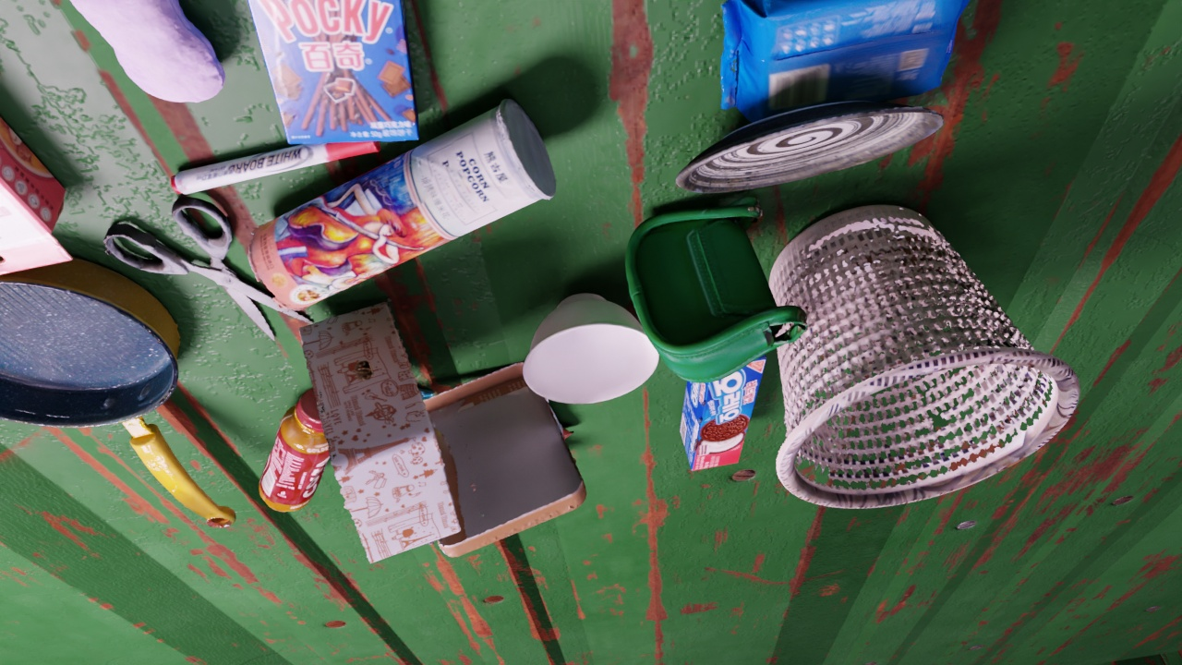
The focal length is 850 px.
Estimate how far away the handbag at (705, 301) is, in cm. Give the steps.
Edge pixels: (662, 213), (731, 373)
True size across the line of sight ≈ 13.6 cm
Apparent size = √((731 - 662)² + (373 - 213)²) = 174 px
Depth = focal length · true size / apparent size = 850 · 13.6 / 174 = 66.4 cm
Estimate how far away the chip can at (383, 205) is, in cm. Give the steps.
Edge pixels: (264, 284), (543, 141)
True size across the line of sight ≈ 22.1 cm
Apparent size = √((543 - 264)² + (284 - 141)²) = 314 px
Depth = focal length · true size / apparent size = 850 · 22.1 / 314 = 59.8 cm
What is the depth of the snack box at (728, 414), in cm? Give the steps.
Edge pixels: (764, 358), (692, 470)
True size across the line of sight ≈ 13.7 cm
Apparent size = √((764 - 692)² + (470 - 358)²) = 133 px
Depth = focal length · true size / apparent size = 850 · 13.7 / 133 = 87.6 cm
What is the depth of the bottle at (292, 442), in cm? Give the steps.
Edge pixels: (312, 389), (270, 508)
True size across the line of sight ≈ 12.6 cm
Apparent size = √((312 - 270)² + (508 - 389)²) = 126 px
Depth = focal length · true size / apparent size = 850 · 12.6 / 126 = 85.0 cm
